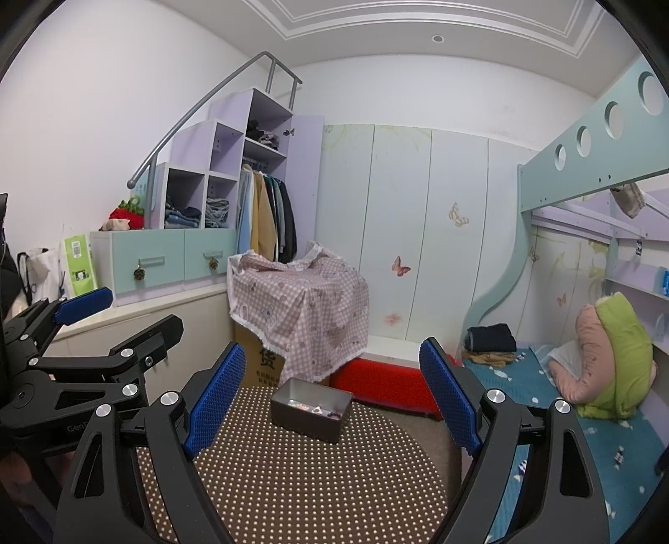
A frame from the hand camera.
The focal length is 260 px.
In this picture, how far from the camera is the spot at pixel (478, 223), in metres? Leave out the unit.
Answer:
1.445
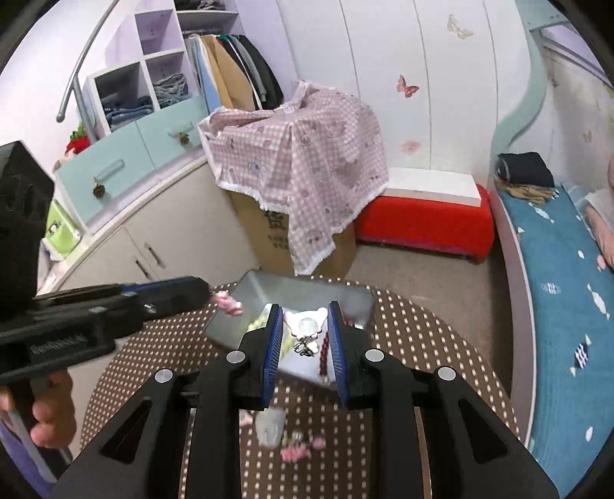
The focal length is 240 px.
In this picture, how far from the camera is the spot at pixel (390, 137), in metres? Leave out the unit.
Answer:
1.201
